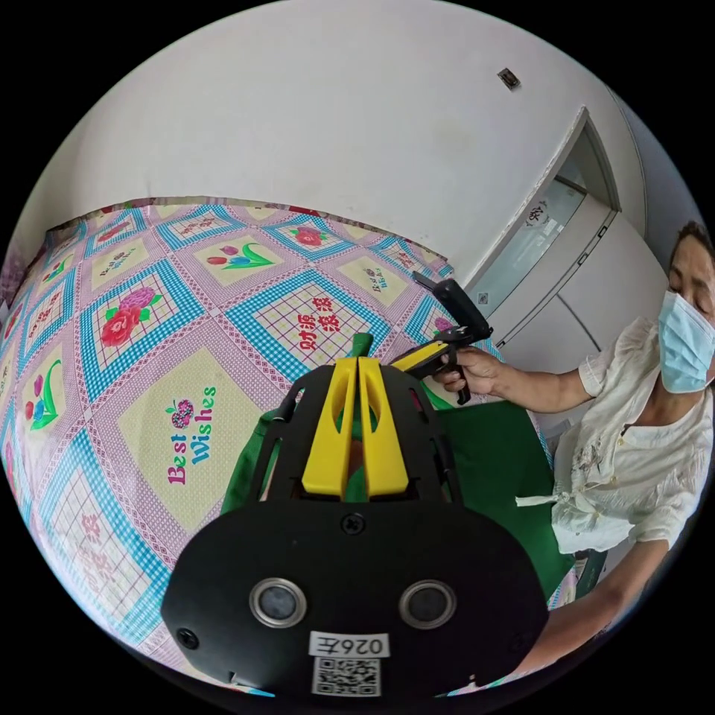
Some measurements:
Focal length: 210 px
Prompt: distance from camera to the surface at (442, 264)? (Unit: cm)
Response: 107.1

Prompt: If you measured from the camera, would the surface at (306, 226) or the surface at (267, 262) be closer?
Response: surface at (267, 262)

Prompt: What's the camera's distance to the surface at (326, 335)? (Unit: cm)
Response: 42.4

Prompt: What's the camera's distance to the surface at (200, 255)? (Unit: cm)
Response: 41.6

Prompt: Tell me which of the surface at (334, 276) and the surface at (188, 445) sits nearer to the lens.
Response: surface at (188, 445)

